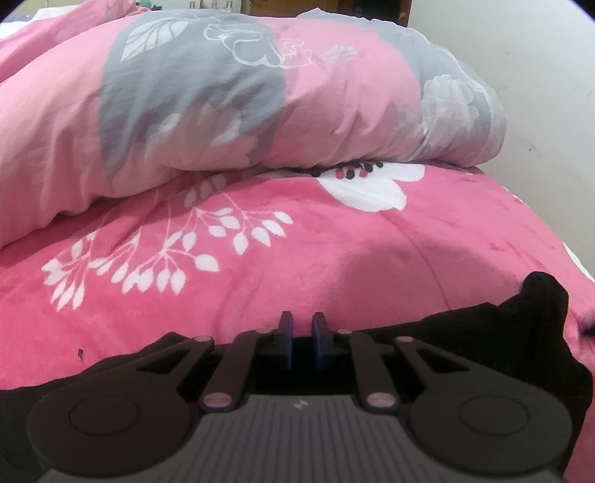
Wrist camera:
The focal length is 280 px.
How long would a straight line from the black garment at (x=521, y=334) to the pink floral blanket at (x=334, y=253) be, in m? Estimated: 0.153 meters.
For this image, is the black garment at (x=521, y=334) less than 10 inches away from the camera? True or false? true
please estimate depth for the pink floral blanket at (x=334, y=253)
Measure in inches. I'd estimate 7.8 inches.
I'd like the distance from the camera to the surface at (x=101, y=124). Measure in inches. Estimated at 5.2 inches.
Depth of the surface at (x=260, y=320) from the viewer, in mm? Around 153 millimeters.
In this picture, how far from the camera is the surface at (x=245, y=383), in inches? It's 2.7 inches away.
